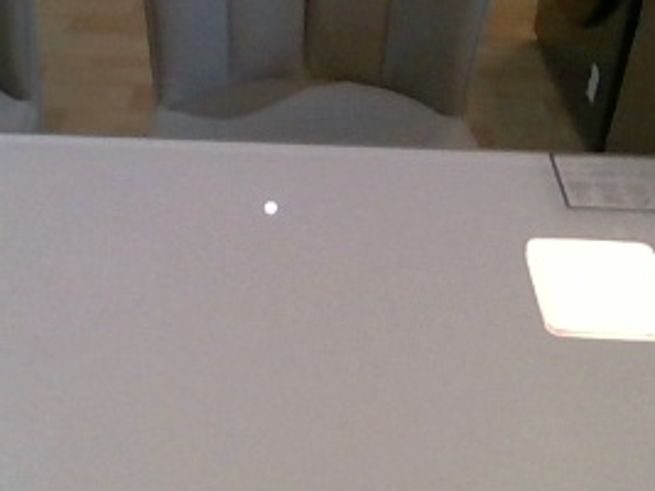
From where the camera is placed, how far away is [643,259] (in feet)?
2.342

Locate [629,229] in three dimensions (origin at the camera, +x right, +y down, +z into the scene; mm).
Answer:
(215, -13, 740)

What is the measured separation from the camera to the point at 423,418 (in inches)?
22.62

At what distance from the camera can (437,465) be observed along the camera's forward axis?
0.546 meters

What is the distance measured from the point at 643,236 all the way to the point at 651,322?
3.78 inches

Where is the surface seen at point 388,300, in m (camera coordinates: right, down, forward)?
(0.038, 0.035, 0.655)

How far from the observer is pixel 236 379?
1.922 feet

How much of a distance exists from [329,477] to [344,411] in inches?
1.95

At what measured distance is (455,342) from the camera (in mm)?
628

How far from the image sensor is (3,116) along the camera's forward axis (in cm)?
134.6

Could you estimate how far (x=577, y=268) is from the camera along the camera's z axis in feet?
2.287

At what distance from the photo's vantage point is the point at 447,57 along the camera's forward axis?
124.8cm

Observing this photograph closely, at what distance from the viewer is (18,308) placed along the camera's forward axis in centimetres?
61.9

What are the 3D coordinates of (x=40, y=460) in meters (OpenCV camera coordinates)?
(-0.155, 0.116, 0.521)
